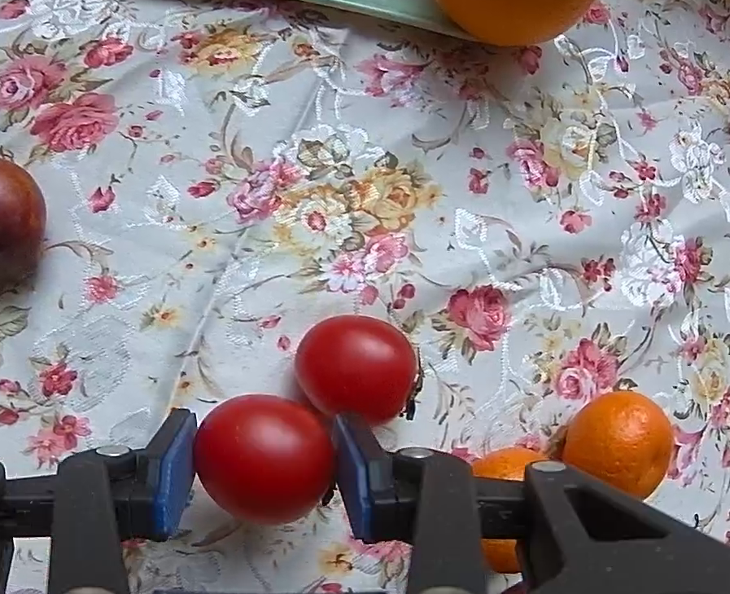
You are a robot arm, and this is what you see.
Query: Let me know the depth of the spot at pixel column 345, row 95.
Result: Somewhere near 0.220m.
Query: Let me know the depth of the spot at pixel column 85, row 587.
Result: Somewhere near 0.060m.
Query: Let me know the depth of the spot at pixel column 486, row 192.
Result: Somewhere near 0.227m.
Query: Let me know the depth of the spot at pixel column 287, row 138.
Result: Somewhere near 0.209m.
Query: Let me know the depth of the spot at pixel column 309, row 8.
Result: Somewhere near 0.226m.
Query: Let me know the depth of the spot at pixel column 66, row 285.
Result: Somewhere near 0.177m.
